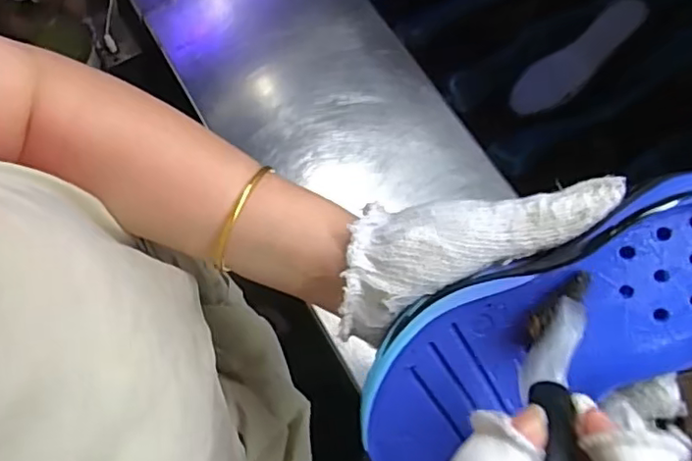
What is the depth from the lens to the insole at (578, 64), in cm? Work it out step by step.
Opposite edges: (512, 111), (648, 7)
True size across the view ≈ 19.3 cm
Apparent size = √((648 − 512)² + (111 − 7)²) = 171 px
Focal length ≈ 600 px
Depth = focal length × true size / apparent size = 600 × 19.3 / 171 = 67.7 cm
